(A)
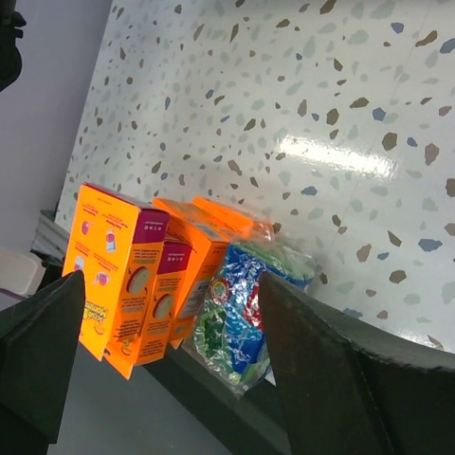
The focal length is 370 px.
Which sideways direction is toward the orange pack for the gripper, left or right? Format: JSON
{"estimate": "left"}

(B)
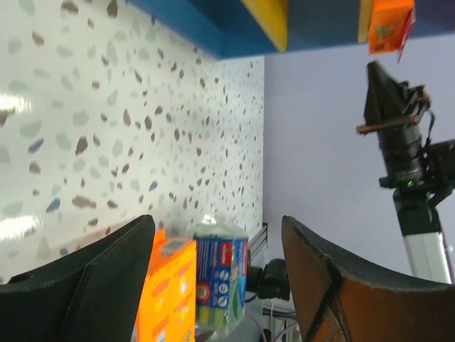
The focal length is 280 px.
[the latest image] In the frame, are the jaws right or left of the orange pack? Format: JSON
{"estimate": "left"}

